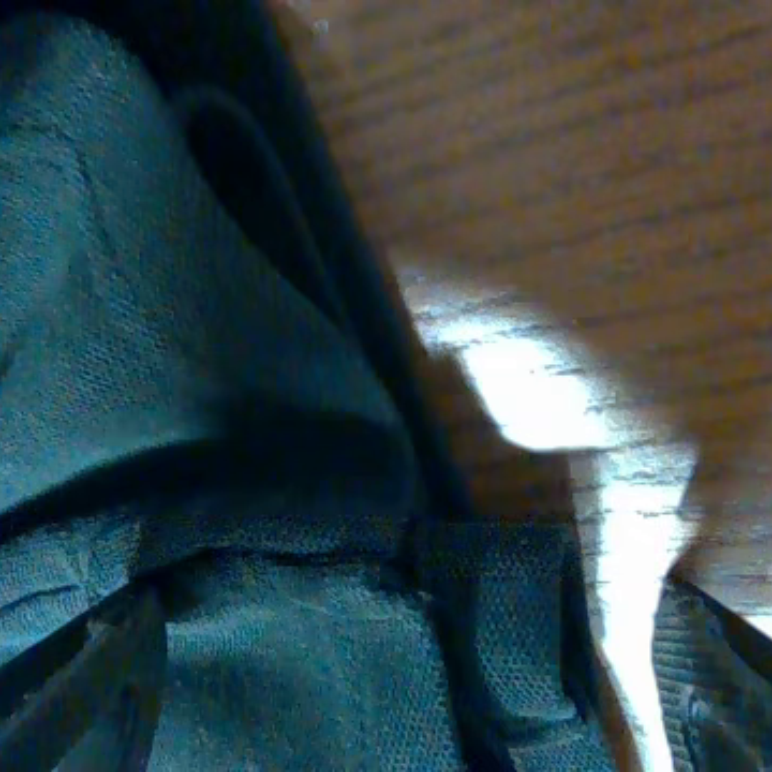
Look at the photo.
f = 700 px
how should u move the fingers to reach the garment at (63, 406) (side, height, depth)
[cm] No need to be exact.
Measured from the fingertips in the gripper frame, the garment lies 5 centimeters to the left, 3 centimeters up and 1 centimeter forward.
